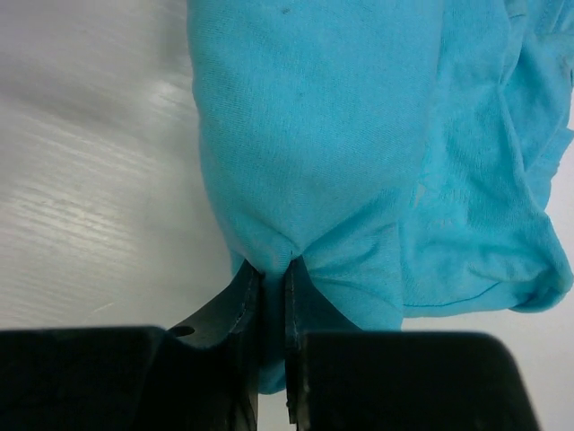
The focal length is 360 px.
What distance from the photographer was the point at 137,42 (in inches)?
5.51

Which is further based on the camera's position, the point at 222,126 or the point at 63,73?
the point at 63,73

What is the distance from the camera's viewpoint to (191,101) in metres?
0.149

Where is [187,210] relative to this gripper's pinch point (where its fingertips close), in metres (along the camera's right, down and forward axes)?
(-0.040, -0.023, 0.009)

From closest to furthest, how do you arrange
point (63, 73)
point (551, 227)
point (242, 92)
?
point (242, 92) → point (63, 73) → point (551, 227)

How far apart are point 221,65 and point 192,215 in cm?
7.0

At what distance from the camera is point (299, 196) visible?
12.2 cm

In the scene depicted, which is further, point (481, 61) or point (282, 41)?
point (481, 61)

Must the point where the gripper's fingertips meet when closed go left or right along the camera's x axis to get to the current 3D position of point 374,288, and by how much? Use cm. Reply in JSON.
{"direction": "right", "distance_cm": 4.0}

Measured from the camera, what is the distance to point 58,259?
14.9 cm

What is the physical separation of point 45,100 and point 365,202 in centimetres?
13.0

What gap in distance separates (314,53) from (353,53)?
0.014 metres

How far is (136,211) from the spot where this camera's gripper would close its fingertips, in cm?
6.4

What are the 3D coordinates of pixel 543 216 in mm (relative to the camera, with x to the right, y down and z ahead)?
(121, -1, 166)

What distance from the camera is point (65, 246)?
0.487 feet

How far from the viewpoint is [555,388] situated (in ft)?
0.787

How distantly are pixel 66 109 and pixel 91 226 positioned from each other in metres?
0.048

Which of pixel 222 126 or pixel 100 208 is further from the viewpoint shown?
pixel 100 208

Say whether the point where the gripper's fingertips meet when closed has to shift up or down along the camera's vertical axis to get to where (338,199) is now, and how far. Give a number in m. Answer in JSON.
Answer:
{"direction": "up", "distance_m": 0.026}

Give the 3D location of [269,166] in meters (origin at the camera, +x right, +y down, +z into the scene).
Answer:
(-0.006, -0.017, 0.118)

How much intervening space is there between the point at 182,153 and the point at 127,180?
0.025 metres

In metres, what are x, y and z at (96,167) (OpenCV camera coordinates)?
(-0.079, -0.021, 0.145)

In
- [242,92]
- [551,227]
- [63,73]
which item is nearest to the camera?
[242,92]

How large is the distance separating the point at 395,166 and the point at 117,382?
0.122m

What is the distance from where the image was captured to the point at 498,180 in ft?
0.550

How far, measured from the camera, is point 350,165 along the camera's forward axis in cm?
12.5

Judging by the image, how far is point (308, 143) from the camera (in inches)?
4.63
